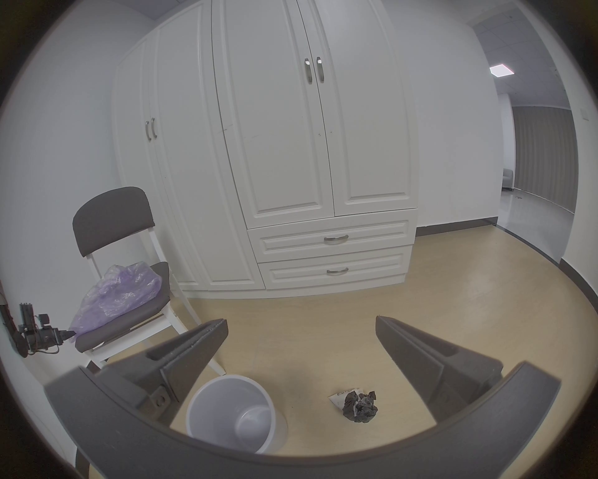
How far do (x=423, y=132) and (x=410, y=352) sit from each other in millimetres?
1546

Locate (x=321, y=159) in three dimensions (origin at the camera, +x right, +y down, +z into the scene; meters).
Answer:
(0.087, -0.313, 0.586)

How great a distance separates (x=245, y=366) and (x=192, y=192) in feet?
2.64

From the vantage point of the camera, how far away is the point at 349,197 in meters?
0.64

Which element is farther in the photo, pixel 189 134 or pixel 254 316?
pixel 254 316

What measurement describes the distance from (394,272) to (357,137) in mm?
683

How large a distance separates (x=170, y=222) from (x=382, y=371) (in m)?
1.19

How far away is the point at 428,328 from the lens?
0.54 m

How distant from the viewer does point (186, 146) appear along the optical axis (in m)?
0.57

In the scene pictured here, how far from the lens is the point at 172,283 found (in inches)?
26.08

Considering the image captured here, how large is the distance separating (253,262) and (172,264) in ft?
1.89

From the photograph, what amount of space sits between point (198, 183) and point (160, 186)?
9.85 inches

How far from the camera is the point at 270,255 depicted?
2.548 ft

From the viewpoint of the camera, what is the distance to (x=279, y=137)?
557 millimetres

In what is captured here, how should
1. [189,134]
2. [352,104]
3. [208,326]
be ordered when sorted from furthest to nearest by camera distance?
[189,134], [352,104], [208,326]

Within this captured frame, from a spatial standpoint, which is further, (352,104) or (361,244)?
(361,244)

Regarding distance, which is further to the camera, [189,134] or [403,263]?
[403,263]

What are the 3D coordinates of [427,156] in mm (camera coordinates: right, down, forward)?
(1030, -672, 994)

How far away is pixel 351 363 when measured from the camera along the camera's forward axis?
508 millimetres

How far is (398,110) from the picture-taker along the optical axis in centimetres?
47.2

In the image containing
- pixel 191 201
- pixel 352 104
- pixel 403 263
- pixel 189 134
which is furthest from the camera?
pixel 403 263

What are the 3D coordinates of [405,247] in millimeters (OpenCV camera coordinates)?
(528, 39, 722)

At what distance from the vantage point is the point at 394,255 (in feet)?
2.44
